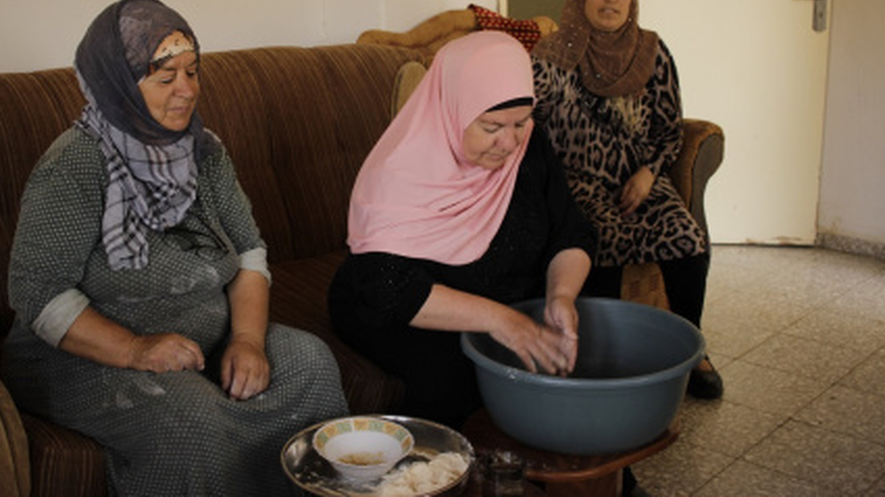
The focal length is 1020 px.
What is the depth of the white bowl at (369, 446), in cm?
152.9
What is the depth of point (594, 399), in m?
1.573
